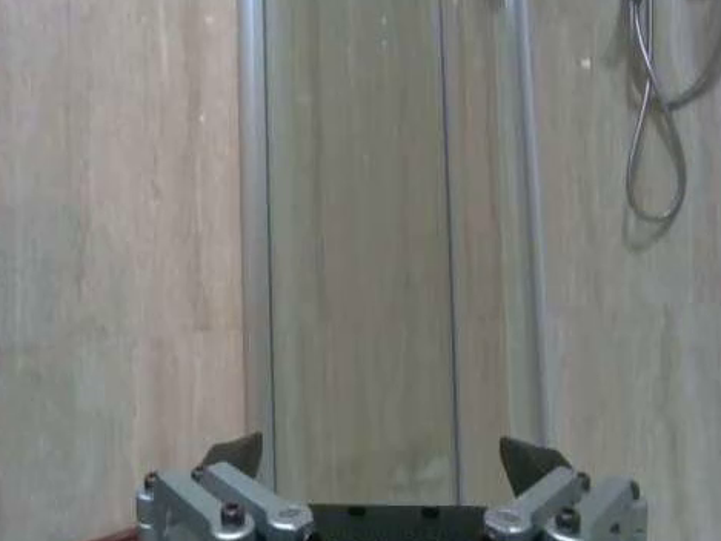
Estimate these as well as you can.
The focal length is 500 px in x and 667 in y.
Where along the depth axis is point column 465, row 306, counting from the camera? I need it in inches. Roughly is fine. Just the number.
Answer: 23
How far into the scene is point column 25, row 520, counting from the camera? I need it in inches. Roughly is fine. Just the number.
Answer: 24
What distance is point column 314, row 263 from the camera at? I need it in inches. Roughly is fine. Just the number.
Answer: 30
Point column 571, row 171 is how far from the camera? I need it in inches. Roughly is fine. Just the number.
Answer: 52
Estimate the distance between the camera and point column 564, row 191. I need it in inches. Roughly is fine. Just the number.
Answer: 53
Is point column 232, row 220 at a shallower depth than point column 678, row 195? Reply YES or NO.
Answer: YES
How distant is point column 564, row 191 from point column 314, row 263? I need it in inches. Roughly is fine. Just the number.
Answer: 33
How far from point column 571, row 171 is point column 25, row 520? I need it in inches. Roughly is fine. Just the number.
Answer: 50
